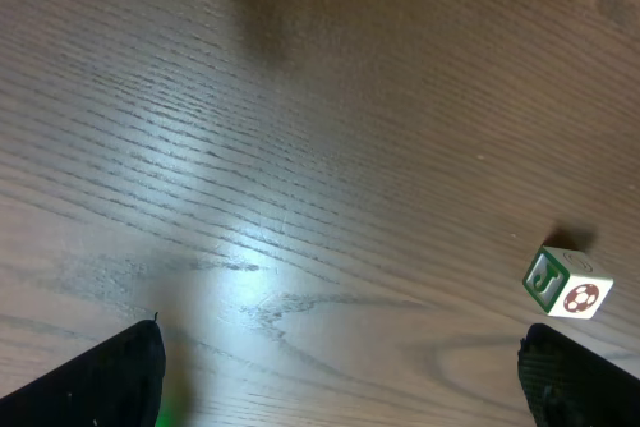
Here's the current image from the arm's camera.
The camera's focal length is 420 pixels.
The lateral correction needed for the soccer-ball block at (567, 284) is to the right.
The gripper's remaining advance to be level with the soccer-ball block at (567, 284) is 111 mm.
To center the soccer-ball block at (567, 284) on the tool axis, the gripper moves 123 mm right and 69 mm down.
